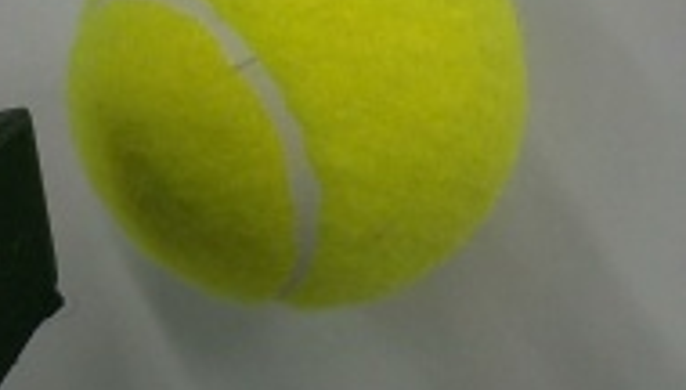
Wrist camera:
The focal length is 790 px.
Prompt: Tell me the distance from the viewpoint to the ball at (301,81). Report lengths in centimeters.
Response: 8.9

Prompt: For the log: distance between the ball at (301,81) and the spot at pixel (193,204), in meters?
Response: 0.021

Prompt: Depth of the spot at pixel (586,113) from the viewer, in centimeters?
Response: 15.2

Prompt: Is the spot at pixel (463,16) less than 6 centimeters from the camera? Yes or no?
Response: no

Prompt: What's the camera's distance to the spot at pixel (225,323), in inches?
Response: 5.9

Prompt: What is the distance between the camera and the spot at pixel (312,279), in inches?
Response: 4.0

